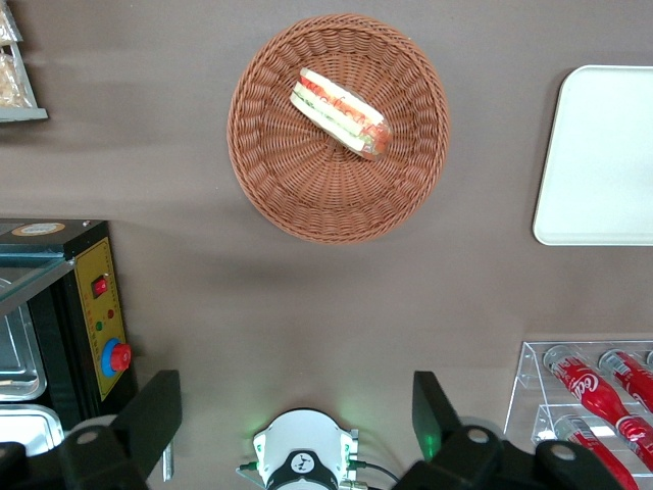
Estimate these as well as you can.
further back: point (46, 398) or point (128, 423): point (46, 398)
point (42, 80) distance to camera (centimetres): 53.6
sandwich (x, y): (340, 112)
tray position in the image: (602, 153)
